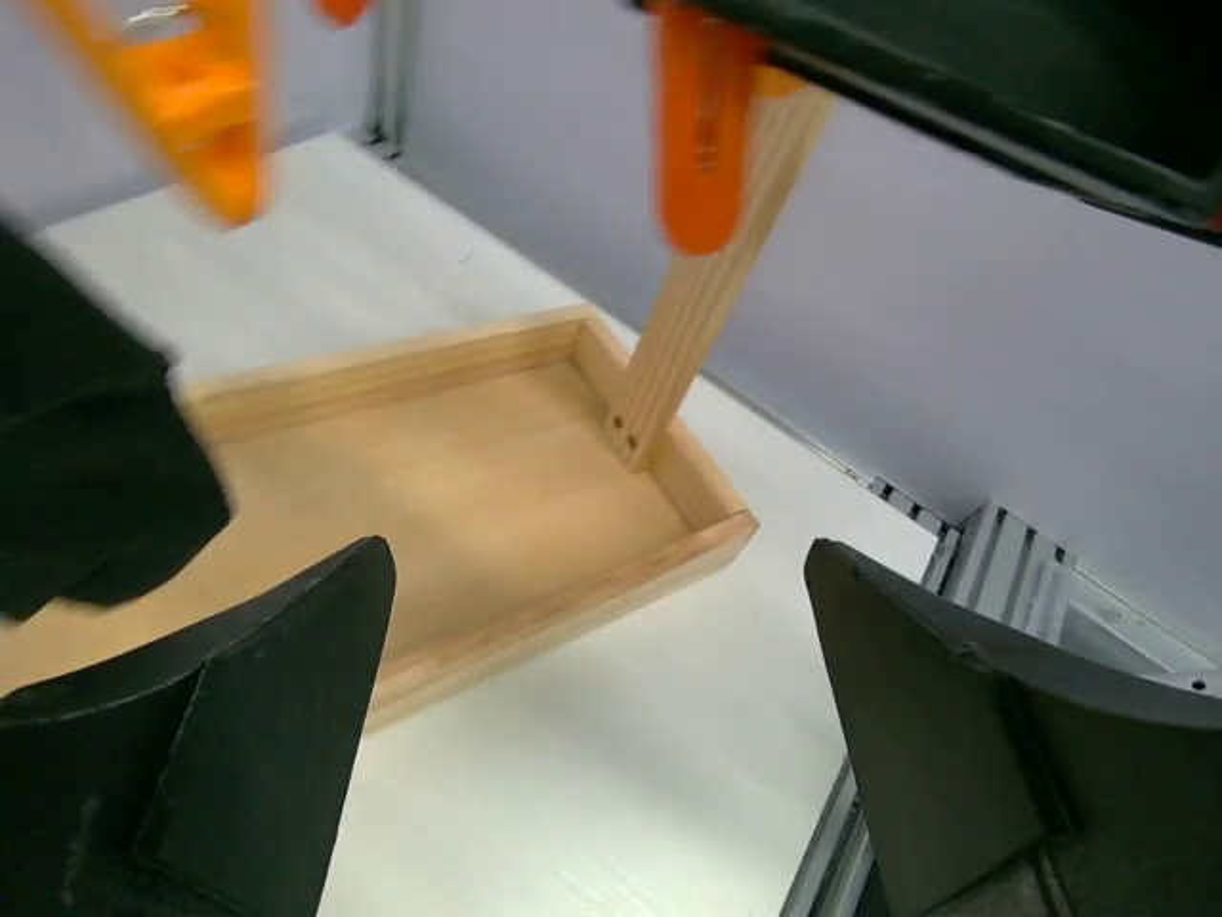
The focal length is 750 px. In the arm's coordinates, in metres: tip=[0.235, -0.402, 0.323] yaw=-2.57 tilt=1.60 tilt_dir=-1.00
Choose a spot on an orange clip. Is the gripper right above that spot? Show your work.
Orange clip: pixel (707, 56)
Spot straight below the gripper: (439, 897)
Gap right in the image ≈ -0.009 m (as if seen from straight overhead; perspective puts the point's pixel right of the landing spot)
Gap up in the image ≈ 0.027 m
Image right, in the arm's axes = (cos(yaw), sin(yaw)) = (cos(-2.57), sin(-2.57)) = (-0.841, -0.541)
Image up, in the arm's axes = (-sin(yaw), cos(yaw)) = (0.541, -0.841)
Move = gap right × image right + gap up × image up = -0.009 × (-0.841, -0.541) + 0.027 × (0.541, -0.841) = (0.022, -0.018) m
New position = tip + move = (0.235, -0.402) + (0.022, -0.018) = (0.257, -0.420) m
Length of the move = √(0.022² + (-0.018)²) = 0.028 m
Lined up (within 0.02 m)? 0.028 ≥ 0.02, so no
